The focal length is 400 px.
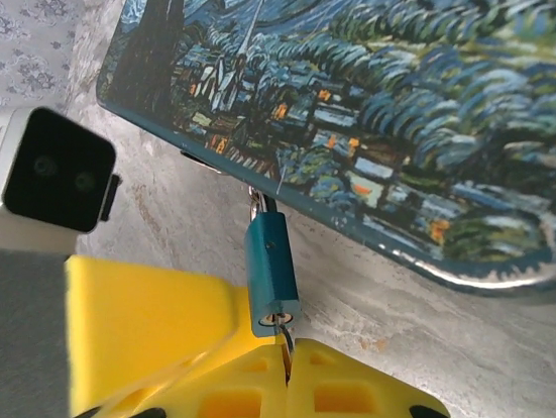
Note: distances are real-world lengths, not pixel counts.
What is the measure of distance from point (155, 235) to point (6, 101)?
1.502 ft

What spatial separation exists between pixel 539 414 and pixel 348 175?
0.317ft

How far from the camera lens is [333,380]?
0.072 m

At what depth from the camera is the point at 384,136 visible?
6.5 cm

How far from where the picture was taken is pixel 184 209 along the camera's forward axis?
27.1cm

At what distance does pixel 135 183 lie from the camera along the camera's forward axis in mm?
339

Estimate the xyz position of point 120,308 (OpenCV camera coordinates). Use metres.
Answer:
(-0.035, 0.022, 0.088)

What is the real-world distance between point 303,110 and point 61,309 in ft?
0.224

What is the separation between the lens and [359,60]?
69 millimetres

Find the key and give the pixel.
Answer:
(285,331)

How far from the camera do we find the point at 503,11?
57 mm

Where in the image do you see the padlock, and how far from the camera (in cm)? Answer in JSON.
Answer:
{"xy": [271, 274], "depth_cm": 9.1}

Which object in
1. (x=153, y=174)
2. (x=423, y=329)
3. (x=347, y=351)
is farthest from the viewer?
(x=153, y=174)

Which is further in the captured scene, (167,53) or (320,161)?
(167,53)

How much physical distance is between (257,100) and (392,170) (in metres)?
0.035

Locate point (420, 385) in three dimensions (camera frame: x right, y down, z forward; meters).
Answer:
(0.049, 0.061, 0.134)

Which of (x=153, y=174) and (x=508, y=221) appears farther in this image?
(x=153, y=174)

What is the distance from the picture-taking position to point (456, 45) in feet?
0.199

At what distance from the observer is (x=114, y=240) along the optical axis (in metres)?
0.358
